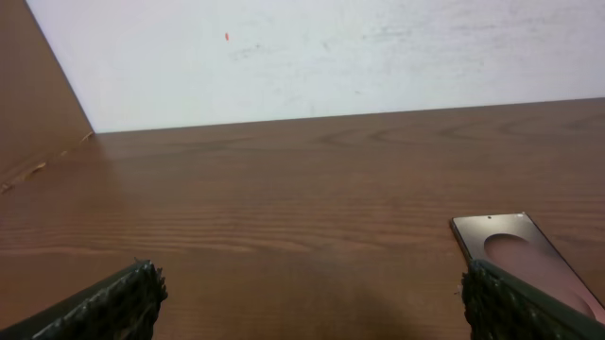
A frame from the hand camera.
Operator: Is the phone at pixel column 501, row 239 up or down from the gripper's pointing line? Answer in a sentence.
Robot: For pointing at the phone at pixel column 501, row 239, the required vertical shift in the gripper frame is down.
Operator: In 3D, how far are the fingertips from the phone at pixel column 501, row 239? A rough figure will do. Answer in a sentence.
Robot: The Euclidean distance from the gripper fingertips to the phone at pixel column 501, row 239 is 29 centimetres.
